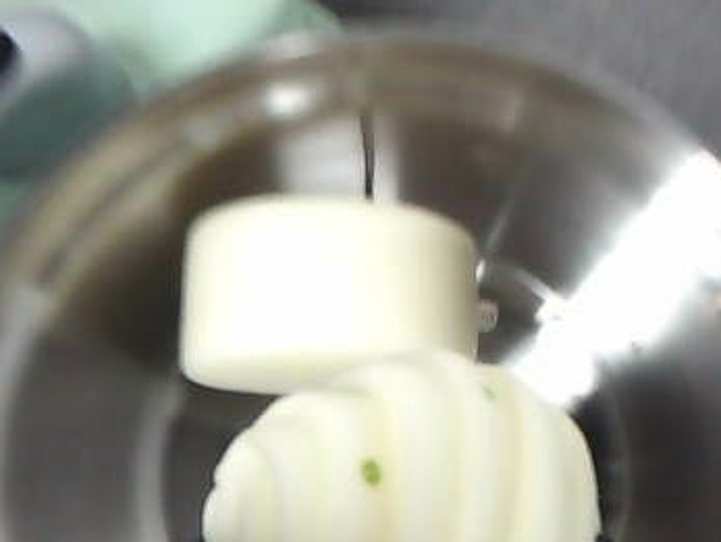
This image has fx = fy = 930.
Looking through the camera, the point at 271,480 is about 11 cm away.
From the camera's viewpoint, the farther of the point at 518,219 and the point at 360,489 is the point at 518,219.
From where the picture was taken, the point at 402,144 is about 18 cm away.
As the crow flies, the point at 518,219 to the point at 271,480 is 9 cm.
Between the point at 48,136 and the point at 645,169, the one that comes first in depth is the point at 645,169.
